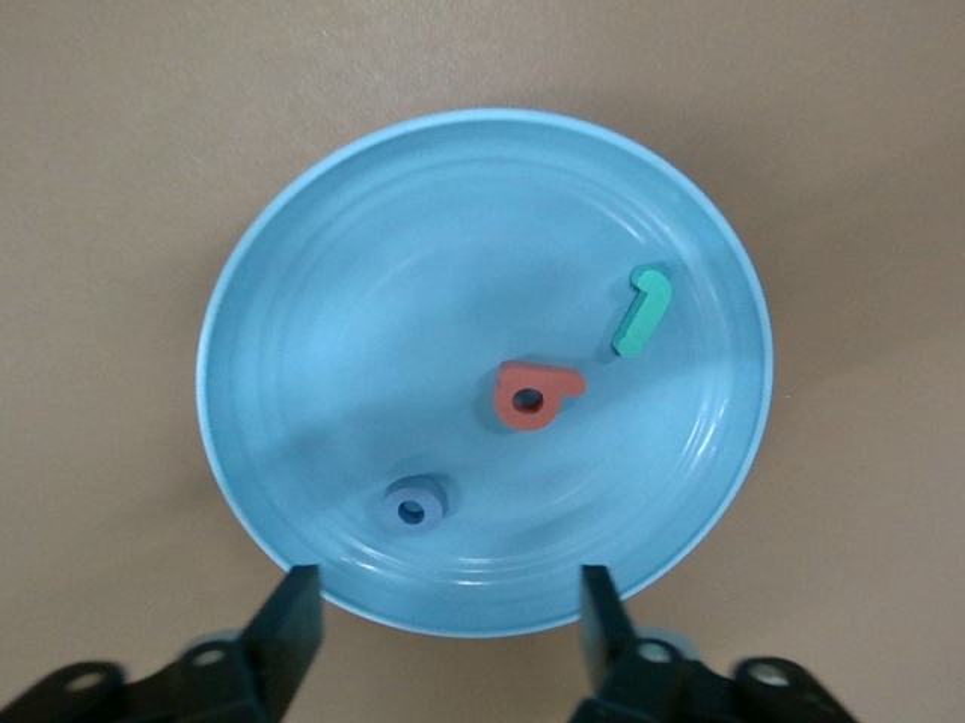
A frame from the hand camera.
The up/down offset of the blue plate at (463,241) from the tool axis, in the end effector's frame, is 10cm up.
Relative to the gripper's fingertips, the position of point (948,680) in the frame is lower.
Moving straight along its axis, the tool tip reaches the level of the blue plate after 4cm.
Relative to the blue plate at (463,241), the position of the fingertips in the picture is lower.
